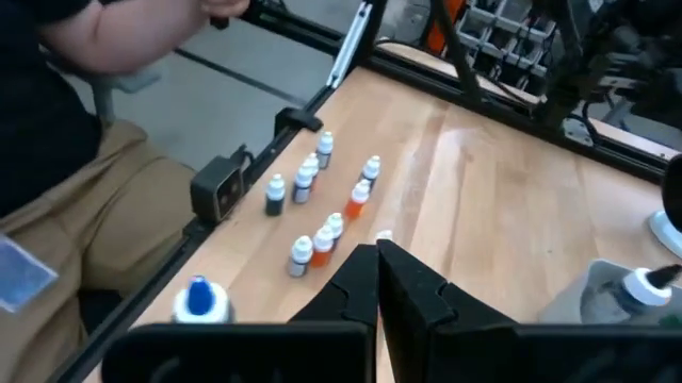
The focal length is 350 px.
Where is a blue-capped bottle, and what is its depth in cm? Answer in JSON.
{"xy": [203, 306], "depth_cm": 18.1}
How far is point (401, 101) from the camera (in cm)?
59.0
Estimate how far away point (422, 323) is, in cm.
6.3
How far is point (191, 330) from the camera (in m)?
0.035
